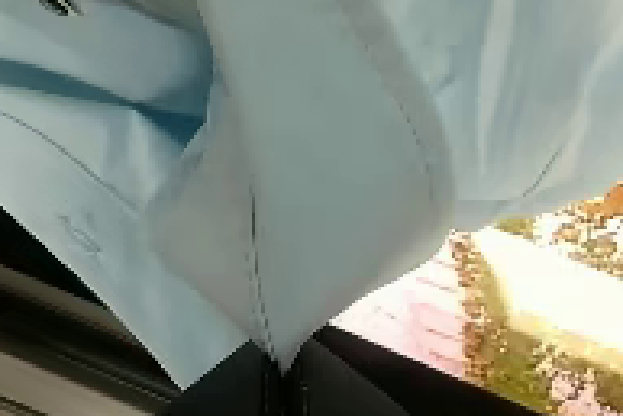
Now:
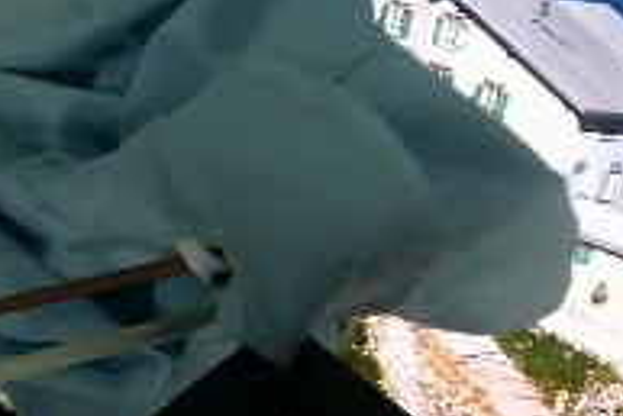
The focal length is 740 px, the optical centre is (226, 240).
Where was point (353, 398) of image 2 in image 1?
on the gripper
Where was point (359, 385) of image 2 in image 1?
on the gripper
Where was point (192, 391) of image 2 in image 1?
on the gripper
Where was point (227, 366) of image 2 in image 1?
on the gripper
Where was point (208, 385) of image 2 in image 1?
on the gripper
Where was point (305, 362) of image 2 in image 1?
on the gripper
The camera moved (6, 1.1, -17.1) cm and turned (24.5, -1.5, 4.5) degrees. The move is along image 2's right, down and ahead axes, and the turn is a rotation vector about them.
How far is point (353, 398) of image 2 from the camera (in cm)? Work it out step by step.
In image 1: it moves with the camera, so can't triangulate
Depth by eye ≈ 12.5 cm
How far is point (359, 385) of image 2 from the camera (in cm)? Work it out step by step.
In image 1: it moves with the camera, so can't triangulate
Depth by eye ≈ 13.2 cm
